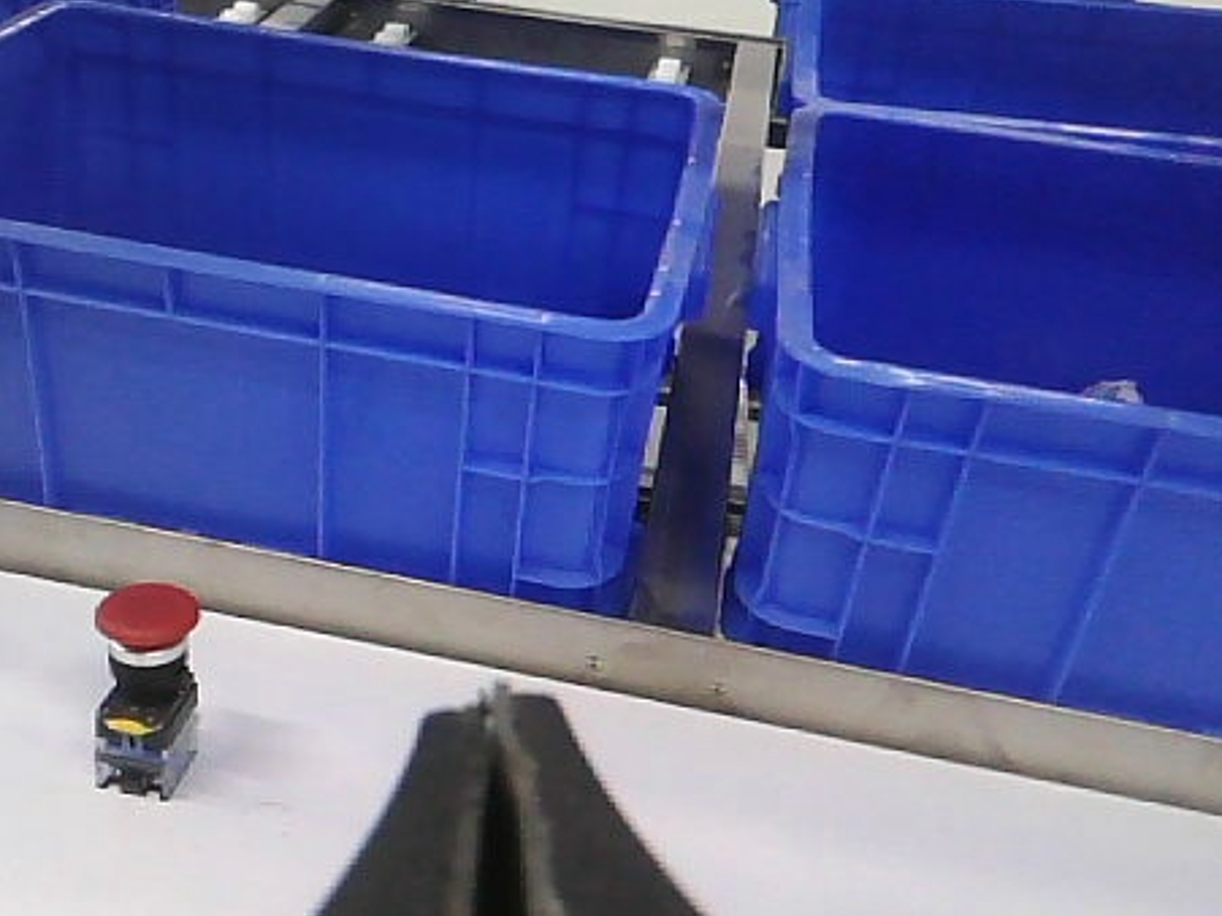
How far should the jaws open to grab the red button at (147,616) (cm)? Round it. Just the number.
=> 4
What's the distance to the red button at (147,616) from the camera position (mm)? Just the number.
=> 496
